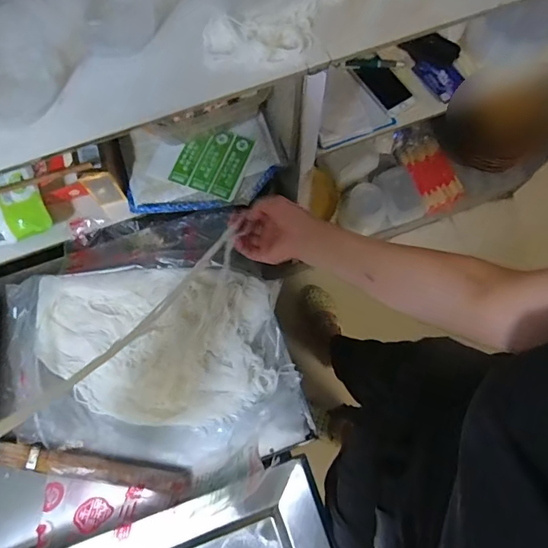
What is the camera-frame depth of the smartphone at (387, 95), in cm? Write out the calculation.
Edges: (365, 67), (405, 110)
Real size across the line of sight ≈ 10.6 cm
Size in the image = √((405 − 365)² + (110 − 67)²) = 59 px
Focal length ≈ 450 px
Distance from the camera = focal length × real size / size in the image = 450 × 10.6 / 59 = 80.8 cm
